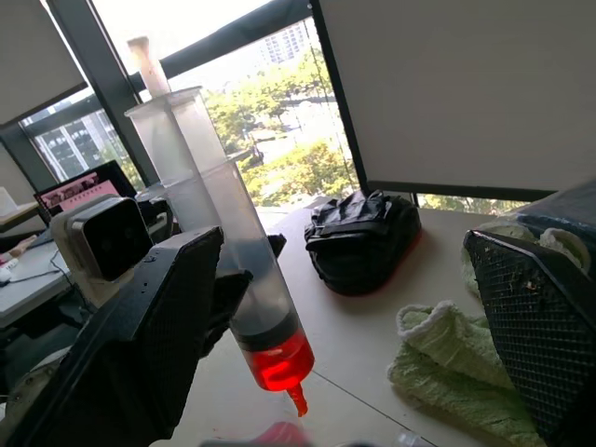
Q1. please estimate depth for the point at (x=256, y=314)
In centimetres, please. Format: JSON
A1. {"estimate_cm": 21.8}

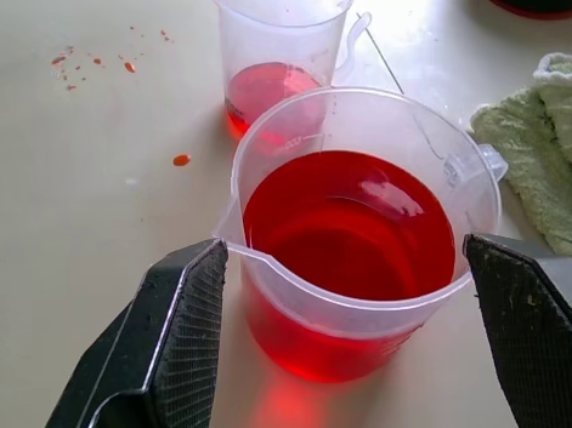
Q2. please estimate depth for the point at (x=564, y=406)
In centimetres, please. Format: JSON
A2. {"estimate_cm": 6.6}

